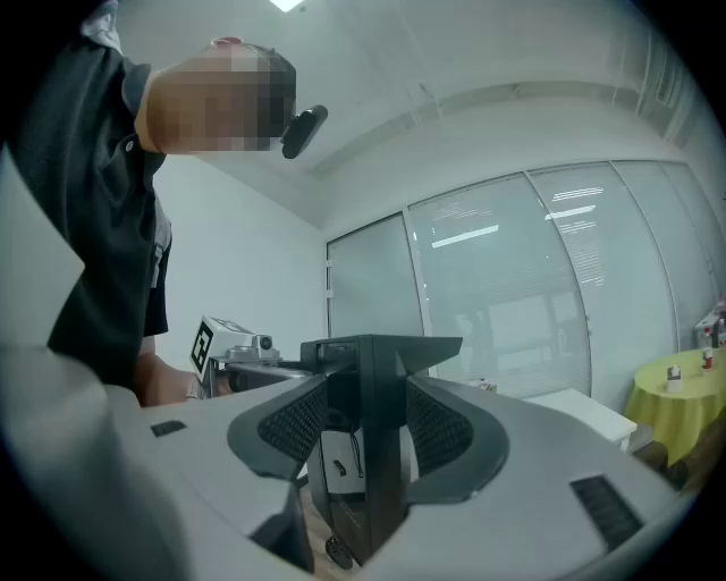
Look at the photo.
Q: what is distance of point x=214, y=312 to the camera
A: 86.6cm or so.
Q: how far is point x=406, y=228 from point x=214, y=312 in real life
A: 153.9cm or so.
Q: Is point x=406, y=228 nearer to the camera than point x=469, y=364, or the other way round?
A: Point x=469, y=364 is nearer the lens.
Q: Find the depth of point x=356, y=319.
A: 149.1cm from the camera.
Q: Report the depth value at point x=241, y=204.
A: Depth: 112.1cm.
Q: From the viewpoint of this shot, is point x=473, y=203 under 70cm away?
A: No.
